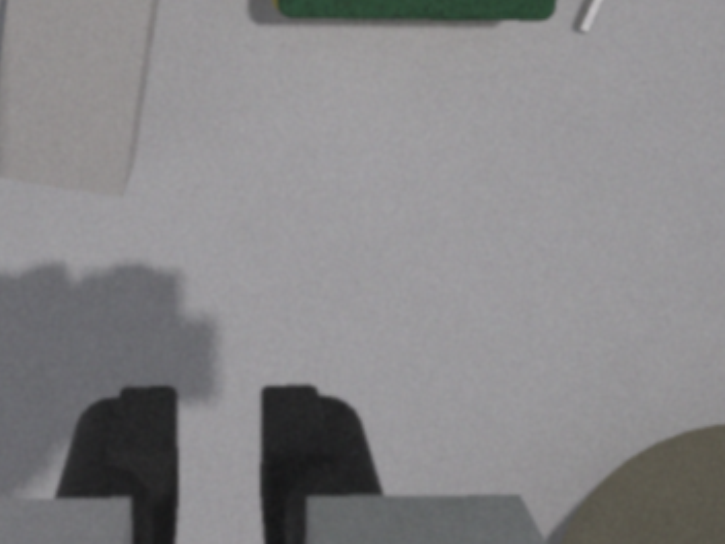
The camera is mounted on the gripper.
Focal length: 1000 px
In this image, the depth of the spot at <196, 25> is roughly 24.6cm.
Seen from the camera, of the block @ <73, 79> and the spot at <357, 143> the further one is the spot at <357, 143>.
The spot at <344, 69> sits 25.5cm from the camera.
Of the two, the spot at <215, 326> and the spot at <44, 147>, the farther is the spot at <215, 326>.
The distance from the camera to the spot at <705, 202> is 28.1cm.
